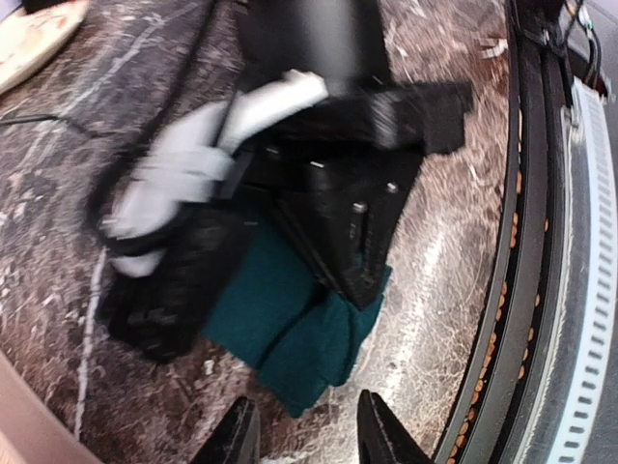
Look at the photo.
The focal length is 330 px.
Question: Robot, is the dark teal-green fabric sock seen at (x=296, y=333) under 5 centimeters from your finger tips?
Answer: no

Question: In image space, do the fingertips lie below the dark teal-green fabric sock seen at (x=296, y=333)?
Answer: yes

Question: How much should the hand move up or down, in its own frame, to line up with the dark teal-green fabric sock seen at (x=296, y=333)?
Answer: down 2.4 centimeters

